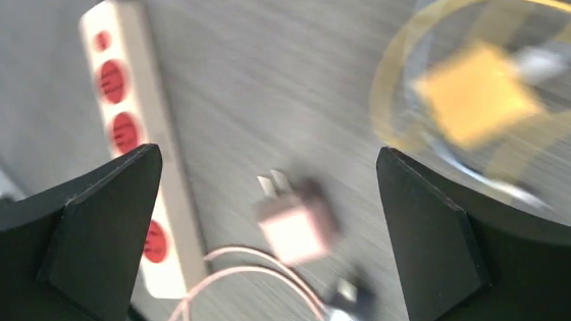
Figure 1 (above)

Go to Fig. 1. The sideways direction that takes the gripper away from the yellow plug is left.
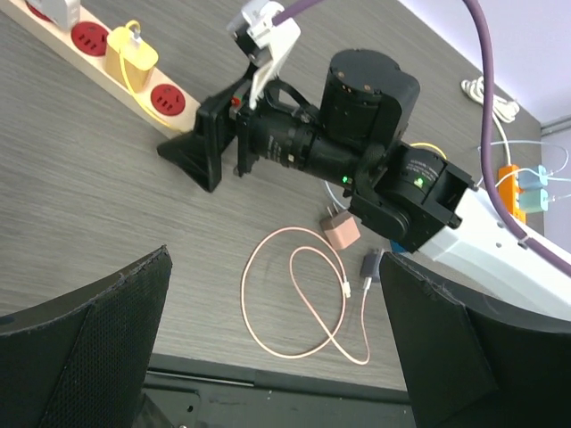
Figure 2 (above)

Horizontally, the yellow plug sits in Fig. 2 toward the left.
